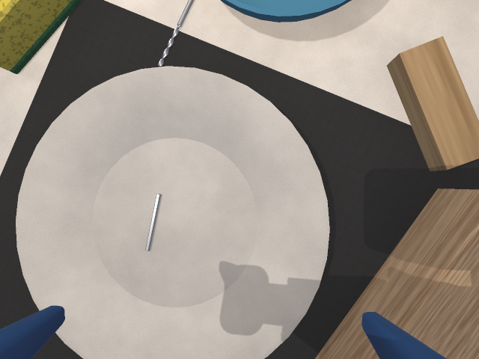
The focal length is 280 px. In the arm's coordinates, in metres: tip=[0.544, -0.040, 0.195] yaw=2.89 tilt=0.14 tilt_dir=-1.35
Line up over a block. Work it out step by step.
Block: at (424, 284)
Where the gripper would land: (239, 243)
Offset right in the image ≈ 0.103 m
Offset up in the image ≈ -0.010 m
Image right, in the arm's axes = (cos(yaw), sin(yaw)) = (cos(2.89), sin(2.89)) = (-0.969, 0.249)
Image up, in the arm's axes = (-sin(yaw), cos(yaw)) = (-0.249, -0.969)
Move = offset right × image right + offset up × image up = 0.103 × (-0.969, 0.249) + (-0.010) × (-0.249, -0.969) = (-0.097, 0.035) m
New position = tip + move = (0.544, -0.040) + (-0.097, 0.035) = (0.447, -0.005) m
Distance to move = √((-0.097)² + 0.035²) = 0.103 m
Already lined up (within 0.02 m)? 0.103 ≥ 0.02, so no
